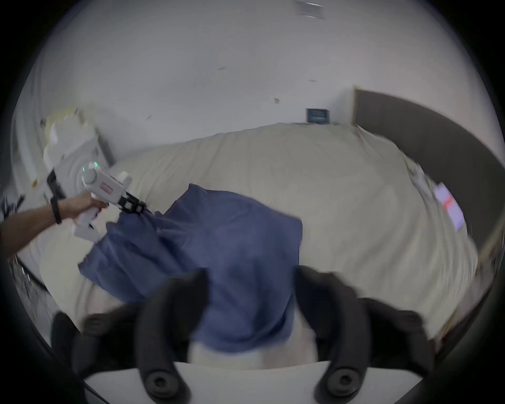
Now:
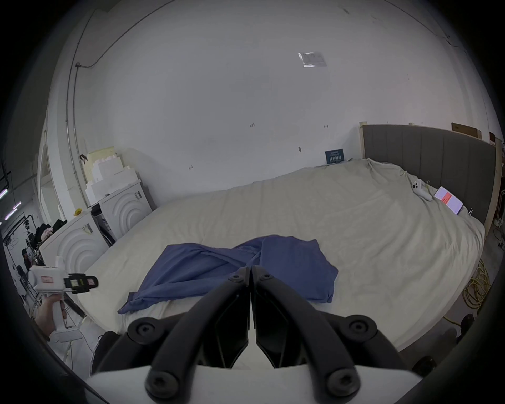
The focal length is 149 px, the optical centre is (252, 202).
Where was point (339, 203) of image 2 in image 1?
[314, 172]
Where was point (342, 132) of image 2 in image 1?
[331, 92]
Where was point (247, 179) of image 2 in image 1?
[210, 130]
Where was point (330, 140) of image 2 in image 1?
[314, 97]
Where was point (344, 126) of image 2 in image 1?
[335, 86]
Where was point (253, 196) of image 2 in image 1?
[208, 151]
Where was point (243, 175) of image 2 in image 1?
[206, 125]
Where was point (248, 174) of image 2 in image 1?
[212, 124]
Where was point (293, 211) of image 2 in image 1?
[249, 174]
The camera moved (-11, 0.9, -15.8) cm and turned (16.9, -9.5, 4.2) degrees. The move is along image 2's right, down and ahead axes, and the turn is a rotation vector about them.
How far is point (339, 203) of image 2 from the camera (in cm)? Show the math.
Match in image 1: (314, 172)
Lens distortion: too large to triangulate
Depth by eye ~ 56.3 cm
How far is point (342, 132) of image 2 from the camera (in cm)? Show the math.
Match in image 1: (331, 92)
Lens distortion: too large to triangulate
Depth by eye ~ 106.3 cm
